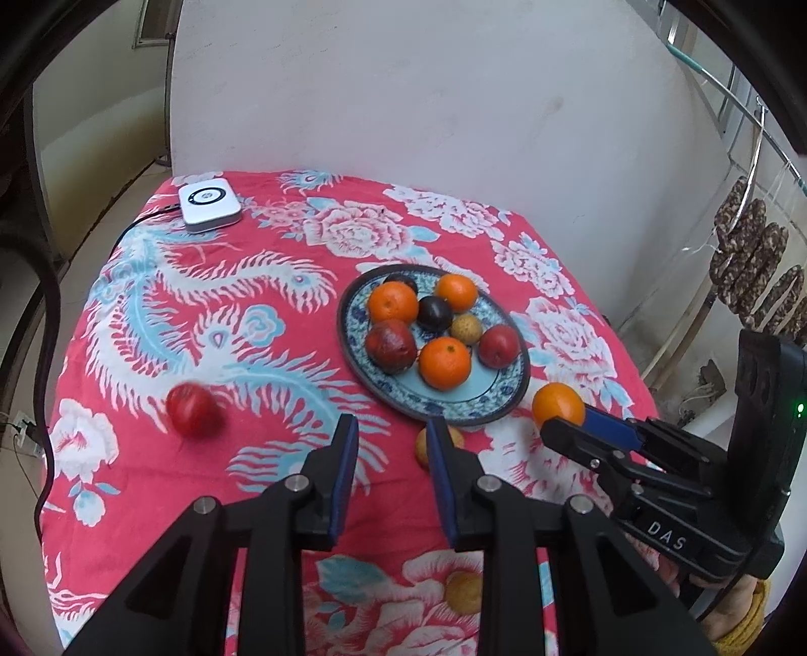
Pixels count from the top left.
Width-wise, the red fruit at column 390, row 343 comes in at 2.9 centimetres.
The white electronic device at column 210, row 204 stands 1.7 centimetres high.
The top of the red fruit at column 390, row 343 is 3.3 centimetres above the table.
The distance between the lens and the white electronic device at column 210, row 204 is 24.3 centimetres.
